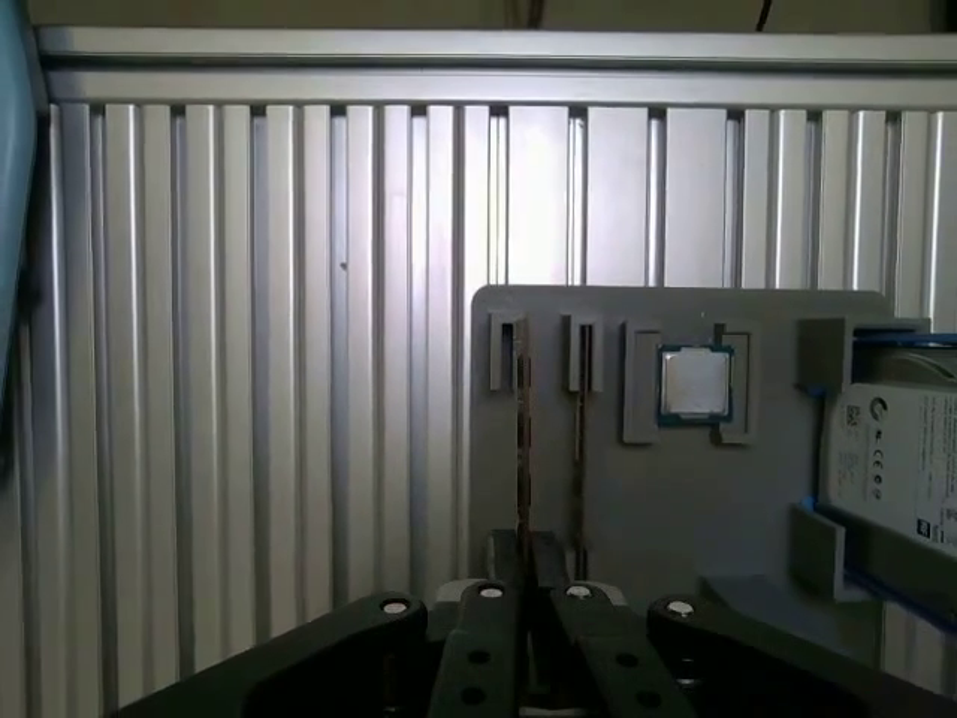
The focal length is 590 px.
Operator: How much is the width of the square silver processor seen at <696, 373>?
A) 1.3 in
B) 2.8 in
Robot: A
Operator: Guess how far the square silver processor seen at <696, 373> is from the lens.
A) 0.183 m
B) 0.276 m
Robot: B
